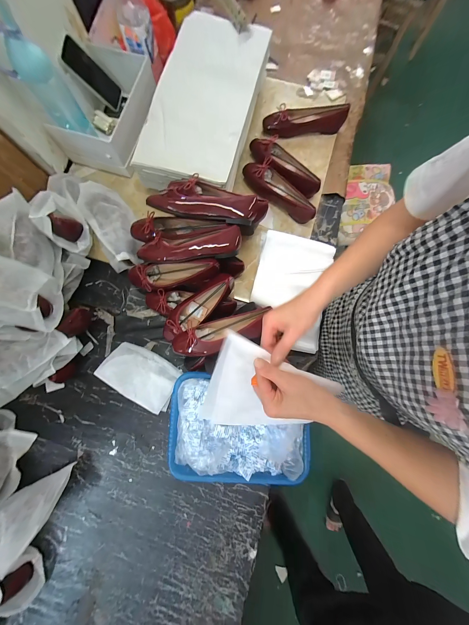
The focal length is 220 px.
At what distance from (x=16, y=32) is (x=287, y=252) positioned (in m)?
0.71

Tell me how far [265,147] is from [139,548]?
1148mm

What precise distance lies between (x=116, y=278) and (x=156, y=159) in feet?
1.11

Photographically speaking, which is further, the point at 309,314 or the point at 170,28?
the point at 170,28

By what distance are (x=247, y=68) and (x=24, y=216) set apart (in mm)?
736

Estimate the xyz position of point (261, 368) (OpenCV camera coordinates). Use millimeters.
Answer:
(37, 76, 296)

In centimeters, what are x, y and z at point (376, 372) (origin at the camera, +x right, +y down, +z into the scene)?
(18.5, 7.8, 28.2)

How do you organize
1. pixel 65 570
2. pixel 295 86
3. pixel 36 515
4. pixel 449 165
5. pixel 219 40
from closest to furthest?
pixel 449 165 → pixel 36 515 → pixel 65 570 → pixel 219 40 → pixel 295 86

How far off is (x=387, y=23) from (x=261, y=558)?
2934 millimetres

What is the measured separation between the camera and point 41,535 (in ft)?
1.78

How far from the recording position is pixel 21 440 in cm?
56.4

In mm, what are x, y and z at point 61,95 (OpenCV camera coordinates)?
(-424, -533, 531)

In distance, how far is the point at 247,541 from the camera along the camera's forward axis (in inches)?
21.47

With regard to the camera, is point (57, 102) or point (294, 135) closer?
point (57, 102)

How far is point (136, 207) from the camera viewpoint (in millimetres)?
661

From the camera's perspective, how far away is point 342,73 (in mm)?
755

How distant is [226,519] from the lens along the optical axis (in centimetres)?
55.3

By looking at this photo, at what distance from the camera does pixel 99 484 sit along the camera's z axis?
22.27 inches

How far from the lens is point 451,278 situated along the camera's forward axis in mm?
196

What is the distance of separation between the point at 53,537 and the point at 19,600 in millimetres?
102

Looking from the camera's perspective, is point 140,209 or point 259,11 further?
point 259,11

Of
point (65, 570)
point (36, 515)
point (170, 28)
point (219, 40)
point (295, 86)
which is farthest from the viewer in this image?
point (295, 86)

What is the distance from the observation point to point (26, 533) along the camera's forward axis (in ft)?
1.44
